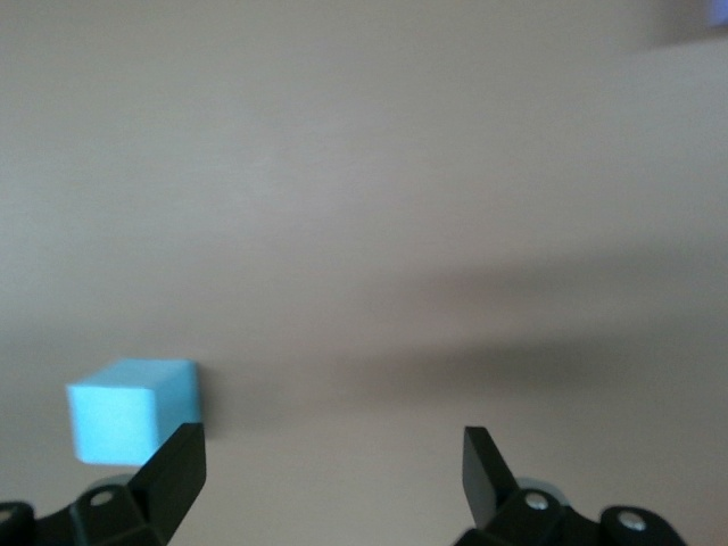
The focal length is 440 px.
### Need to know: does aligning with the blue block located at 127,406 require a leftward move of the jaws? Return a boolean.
true

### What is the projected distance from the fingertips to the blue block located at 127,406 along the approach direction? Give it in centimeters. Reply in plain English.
The remaining forward travel before the fingers are even with the blue block located at 127,406 is 14.1 cm.

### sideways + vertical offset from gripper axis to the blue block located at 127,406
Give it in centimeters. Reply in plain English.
To center the blue block located at 127,406 on the tool axis, the gripper moves 15.6 cm left and 5.0 cm down.

